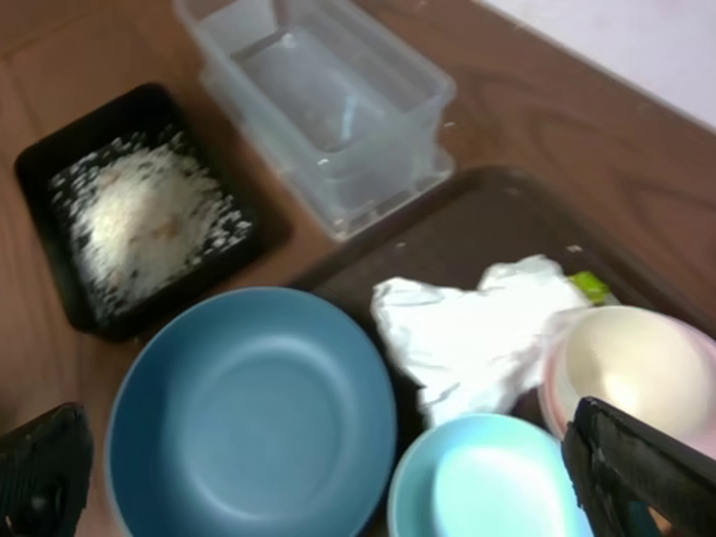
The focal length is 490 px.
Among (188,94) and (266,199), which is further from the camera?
(188,94)

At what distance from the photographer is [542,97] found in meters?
0.52

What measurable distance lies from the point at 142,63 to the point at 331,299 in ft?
1.48

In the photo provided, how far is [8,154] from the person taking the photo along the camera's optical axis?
0.57 metres

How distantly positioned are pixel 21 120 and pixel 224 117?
28.9cm

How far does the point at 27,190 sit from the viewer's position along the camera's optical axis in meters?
0.49

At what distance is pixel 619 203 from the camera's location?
0.44 metres

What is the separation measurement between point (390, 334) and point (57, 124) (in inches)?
20.19

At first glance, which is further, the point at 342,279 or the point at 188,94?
the point at 188,94

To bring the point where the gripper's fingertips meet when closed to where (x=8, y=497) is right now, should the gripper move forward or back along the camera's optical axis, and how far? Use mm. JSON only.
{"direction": "back", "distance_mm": 27}

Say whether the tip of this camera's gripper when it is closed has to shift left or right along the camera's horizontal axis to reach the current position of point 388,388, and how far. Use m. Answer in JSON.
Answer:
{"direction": "right", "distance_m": 0.027}

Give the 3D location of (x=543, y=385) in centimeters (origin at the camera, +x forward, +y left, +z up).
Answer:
(31.5, -11.6, -7.4)

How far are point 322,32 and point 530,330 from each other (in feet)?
1.37

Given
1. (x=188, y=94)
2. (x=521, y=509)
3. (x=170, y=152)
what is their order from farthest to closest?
1. (x=188, y=94)
2. (x=170, y=152)
3. (x=521, y=509)

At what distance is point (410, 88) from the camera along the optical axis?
1.500 ft

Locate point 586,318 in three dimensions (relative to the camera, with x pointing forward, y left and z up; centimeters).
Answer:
(29.8, -13.5, -3.0)

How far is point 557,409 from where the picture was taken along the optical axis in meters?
0.31

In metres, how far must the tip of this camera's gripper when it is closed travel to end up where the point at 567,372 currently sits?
0.23

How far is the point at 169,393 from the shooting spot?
37.5 cm

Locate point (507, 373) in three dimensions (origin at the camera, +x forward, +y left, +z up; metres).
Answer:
(0.341, -0.102, -0.072)

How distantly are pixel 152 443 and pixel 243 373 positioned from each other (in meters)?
0.09

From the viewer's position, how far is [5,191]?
53.4cm

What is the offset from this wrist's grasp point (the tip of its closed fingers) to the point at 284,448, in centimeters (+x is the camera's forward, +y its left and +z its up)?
(26.5, 4.8, -10.0)

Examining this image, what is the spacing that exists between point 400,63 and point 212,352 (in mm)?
305

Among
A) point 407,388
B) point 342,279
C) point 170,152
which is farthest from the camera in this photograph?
point 170,152

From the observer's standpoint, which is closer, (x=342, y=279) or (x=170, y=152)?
(x=342, y=279)

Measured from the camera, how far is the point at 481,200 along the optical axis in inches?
17.90
